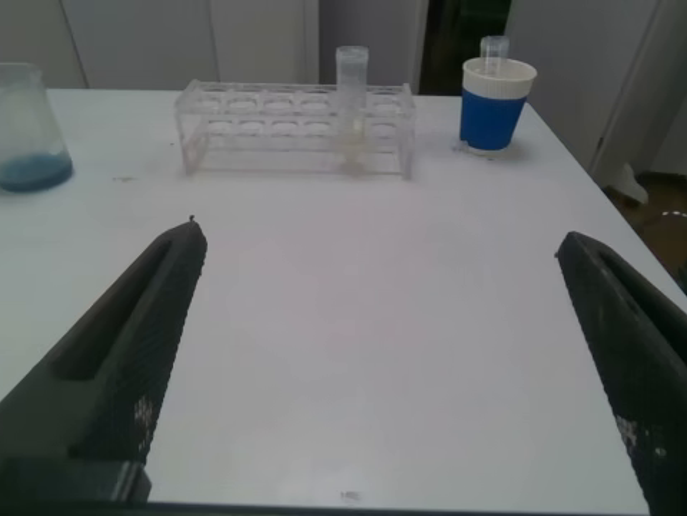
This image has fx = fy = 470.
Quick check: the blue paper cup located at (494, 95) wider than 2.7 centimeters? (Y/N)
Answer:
Y
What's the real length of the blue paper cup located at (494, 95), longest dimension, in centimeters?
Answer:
9.2
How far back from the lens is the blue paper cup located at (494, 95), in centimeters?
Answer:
48.7
